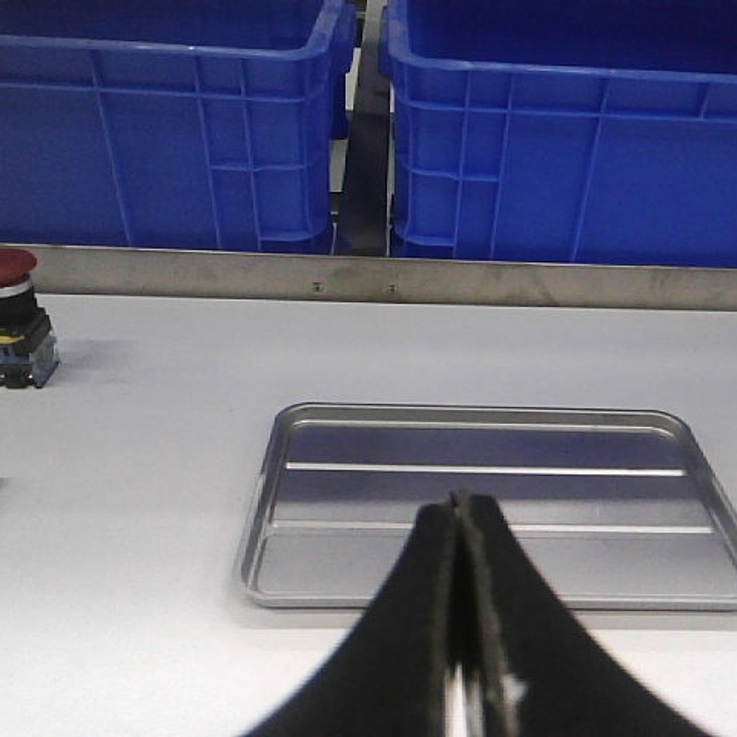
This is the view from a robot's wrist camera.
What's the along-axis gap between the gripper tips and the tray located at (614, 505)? 24.2 cm
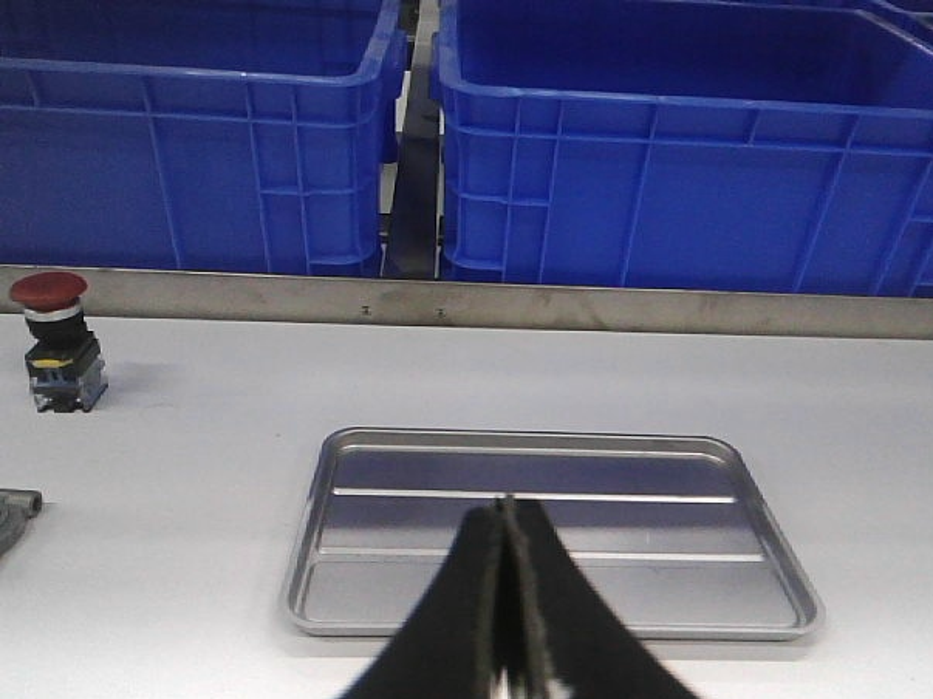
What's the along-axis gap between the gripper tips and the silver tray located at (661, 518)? 24.8 cm
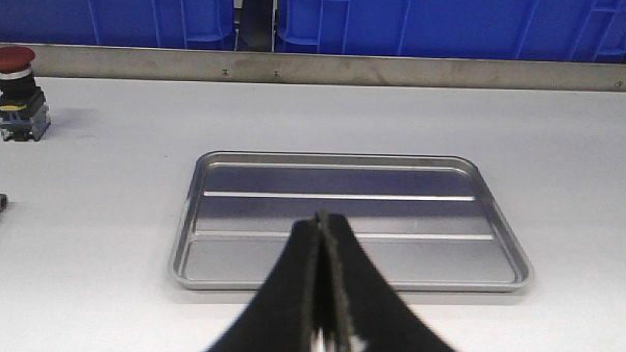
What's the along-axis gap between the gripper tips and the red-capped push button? 31.3 cm
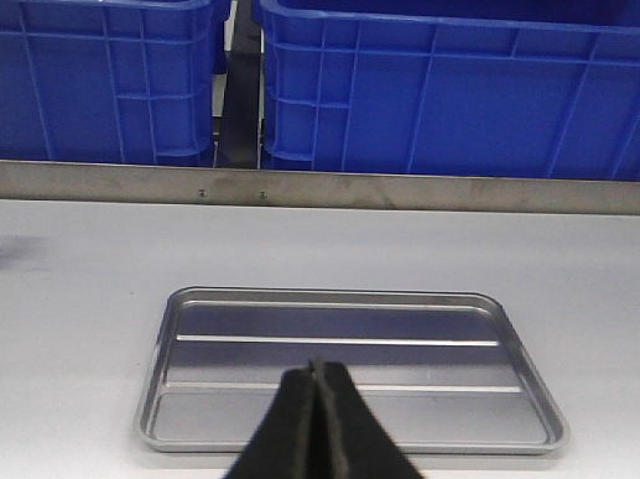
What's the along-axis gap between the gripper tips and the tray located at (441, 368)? 24.3 cm
